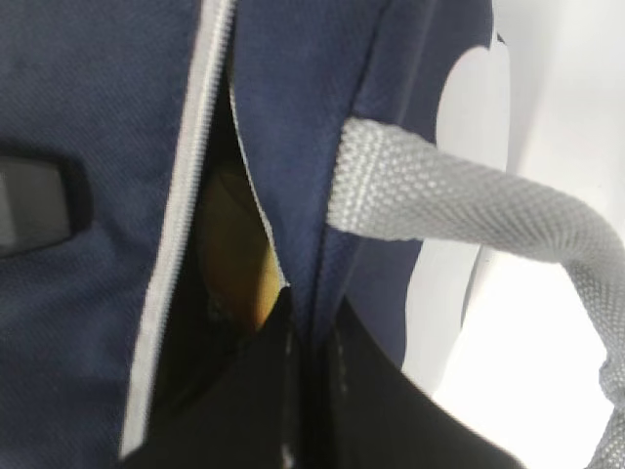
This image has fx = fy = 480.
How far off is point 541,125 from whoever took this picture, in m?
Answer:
0.324 meters
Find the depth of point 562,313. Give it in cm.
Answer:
30.5 centimeters
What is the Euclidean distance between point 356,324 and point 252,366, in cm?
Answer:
2.4 centimeters
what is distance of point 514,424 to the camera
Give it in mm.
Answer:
309 millimeters
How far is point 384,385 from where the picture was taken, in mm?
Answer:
75 millimeters
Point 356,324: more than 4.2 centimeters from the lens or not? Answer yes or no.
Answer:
Yes
